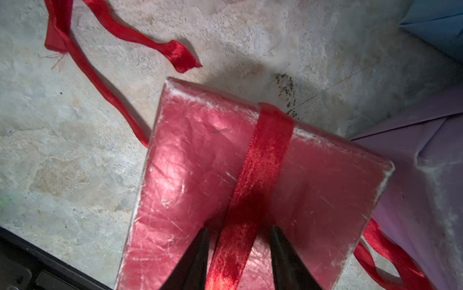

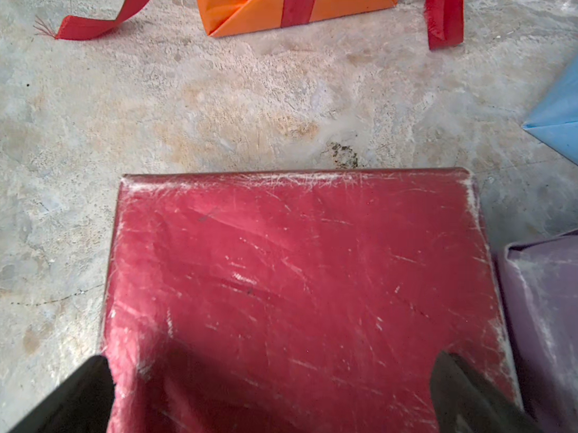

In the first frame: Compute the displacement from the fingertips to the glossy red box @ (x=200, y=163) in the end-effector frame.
Shift 0.020 metres left, 0.040 metres up and 0.011 metres forward.
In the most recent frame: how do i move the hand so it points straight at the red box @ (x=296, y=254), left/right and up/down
Shift 0.010 metres right and 0.011 metres up.
